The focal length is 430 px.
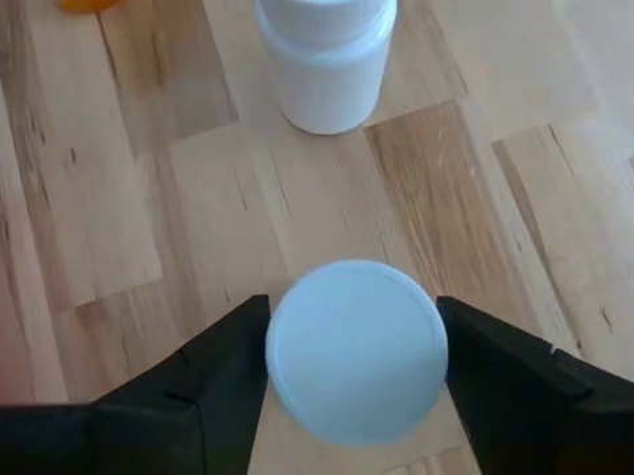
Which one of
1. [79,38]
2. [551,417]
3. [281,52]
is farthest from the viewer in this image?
[79,38]

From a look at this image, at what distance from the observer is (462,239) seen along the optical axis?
6.13 inches

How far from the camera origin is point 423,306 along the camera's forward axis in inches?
3.33

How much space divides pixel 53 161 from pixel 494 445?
0.574ft

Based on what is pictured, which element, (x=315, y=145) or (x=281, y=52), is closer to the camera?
(x=281, y=52)

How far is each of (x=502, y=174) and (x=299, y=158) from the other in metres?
0.077

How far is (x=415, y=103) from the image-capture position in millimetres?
166

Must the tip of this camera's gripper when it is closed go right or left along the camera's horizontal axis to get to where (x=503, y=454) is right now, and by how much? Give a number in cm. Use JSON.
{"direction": "right", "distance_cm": 2.2}

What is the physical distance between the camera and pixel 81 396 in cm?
15.0

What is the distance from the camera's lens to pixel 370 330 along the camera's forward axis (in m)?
0.083

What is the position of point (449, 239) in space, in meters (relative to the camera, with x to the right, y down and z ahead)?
(0.048, 0.001, 0.156)

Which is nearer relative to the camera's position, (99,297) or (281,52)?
(281,52)

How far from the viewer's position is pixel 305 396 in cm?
8.1

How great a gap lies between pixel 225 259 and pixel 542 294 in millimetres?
115

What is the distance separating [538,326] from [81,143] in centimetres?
18.4

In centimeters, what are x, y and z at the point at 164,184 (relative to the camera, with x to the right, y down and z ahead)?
(-5.8, -2.0, 16.3)

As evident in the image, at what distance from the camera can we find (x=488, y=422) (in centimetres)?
8.0

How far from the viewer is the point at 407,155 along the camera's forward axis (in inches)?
6.38

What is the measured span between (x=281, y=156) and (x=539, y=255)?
10.1 cm

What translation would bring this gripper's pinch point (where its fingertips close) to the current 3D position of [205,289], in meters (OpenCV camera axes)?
(-0.051, 0.000, 0.046)

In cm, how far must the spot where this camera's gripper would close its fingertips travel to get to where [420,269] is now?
5.3

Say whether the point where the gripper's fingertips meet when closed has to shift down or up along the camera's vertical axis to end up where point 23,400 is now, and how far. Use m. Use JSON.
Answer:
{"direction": "down", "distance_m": 0.039}

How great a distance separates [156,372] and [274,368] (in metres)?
0.023

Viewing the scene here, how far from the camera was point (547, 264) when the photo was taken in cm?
15.3

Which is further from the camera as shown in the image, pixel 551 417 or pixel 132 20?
pixel 132 20

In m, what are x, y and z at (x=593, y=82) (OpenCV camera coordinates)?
(0.108, -0.061, 0.165)

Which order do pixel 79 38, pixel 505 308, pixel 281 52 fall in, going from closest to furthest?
pixel 281 52, pixel 505 308, pixel 79 38
